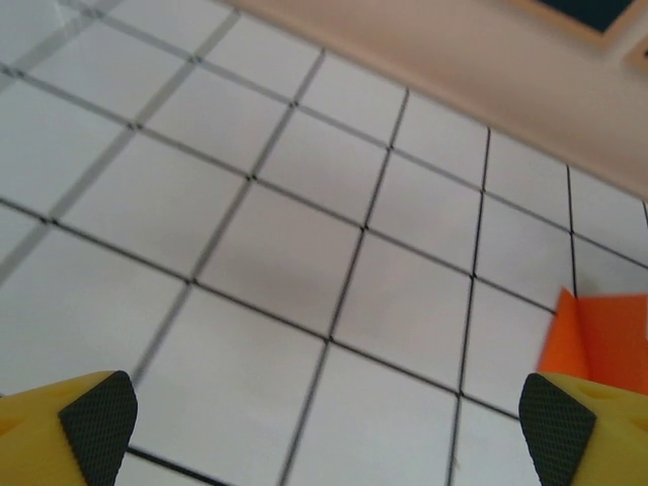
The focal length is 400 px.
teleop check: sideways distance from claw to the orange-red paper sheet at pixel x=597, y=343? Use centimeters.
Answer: About 21.9 centimeters to the right.
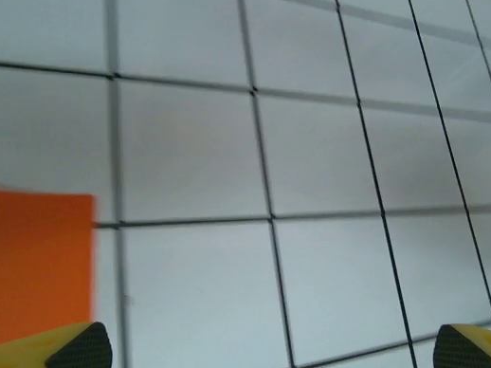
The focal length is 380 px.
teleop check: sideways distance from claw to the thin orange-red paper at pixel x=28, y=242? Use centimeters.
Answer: About 13.0 centimeters to the left.
